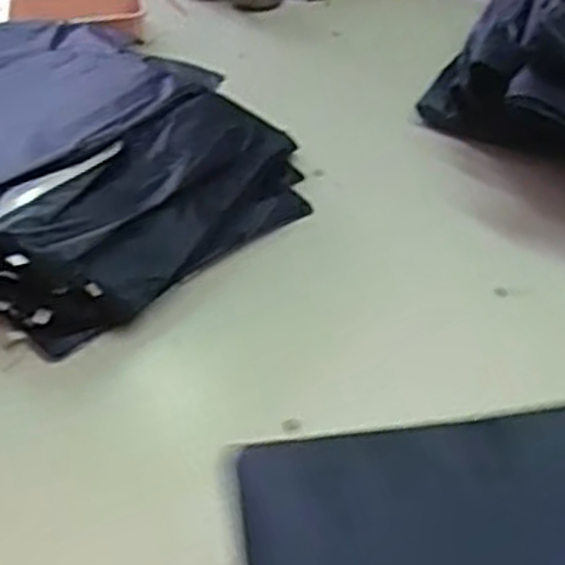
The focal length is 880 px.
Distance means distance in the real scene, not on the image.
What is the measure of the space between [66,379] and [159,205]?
158mm

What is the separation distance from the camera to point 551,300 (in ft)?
2.333

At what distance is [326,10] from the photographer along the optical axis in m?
1.208

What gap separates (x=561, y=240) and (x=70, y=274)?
42.1 centimetres

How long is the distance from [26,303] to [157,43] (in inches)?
19.71

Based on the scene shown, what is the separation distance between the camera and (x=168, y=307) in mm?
724

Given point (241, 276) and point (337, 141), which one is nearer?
point (241, 276)

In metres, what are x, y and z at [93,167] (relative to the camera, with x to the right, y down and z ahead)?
(-0.158, -0.097, 0.746)

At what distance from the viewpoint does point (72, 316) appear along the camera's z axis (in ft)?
2.269

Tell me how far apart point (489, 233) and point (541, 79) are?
0.144m

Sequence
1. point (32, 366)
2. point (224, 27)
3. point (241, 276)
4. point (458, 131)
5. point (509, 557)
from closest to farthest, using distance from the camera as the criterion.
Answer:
1. point (509, 557)
2. point (32, 366)
3. point (241, 276)
4. point (458, 131)
5. point (224, 27)

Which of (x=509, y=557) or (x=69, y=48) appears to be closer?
(x=509, y=557)

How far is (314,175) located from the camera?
0.870 m

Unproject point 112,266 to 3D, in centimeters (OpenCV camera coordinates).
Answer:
(-13.0, -1.3, 68.7)

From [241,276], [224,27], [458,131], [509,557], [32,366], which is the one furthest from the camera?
[224,27]

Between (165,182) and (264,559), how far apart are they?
401 mm

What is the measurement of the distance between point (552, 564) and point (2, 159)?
0.565 m

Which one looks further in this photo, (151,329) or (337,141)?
(337,141)

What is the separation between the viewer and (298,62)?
3.541 ft

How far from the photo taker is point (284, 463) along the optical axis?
0.464 m

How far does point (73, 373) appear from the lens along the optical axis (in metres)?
0.678

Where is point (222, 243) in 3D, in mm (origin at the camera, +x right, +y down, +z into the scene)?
(-51, -34, 765)

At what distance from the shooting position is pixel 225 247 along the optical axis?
2.521 ft
